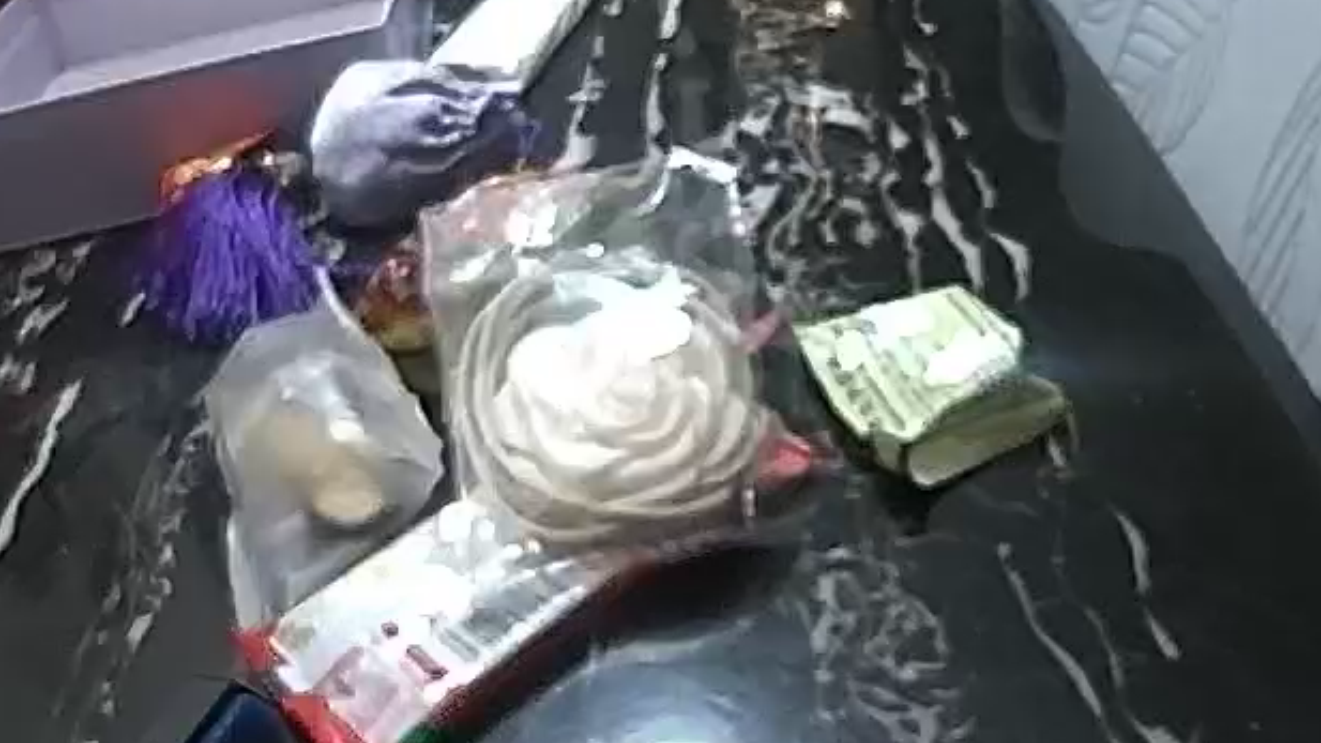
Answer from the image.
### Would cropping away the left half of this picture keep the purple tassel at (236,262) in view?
no

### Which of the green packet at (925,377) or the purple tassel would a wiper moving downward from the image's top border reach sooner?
the purple tassel

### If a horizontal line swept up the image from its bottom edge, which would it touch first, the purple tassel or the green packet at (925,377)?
the green packet

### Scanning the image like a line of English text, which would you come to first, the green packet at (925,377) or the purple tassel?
the purple tassel

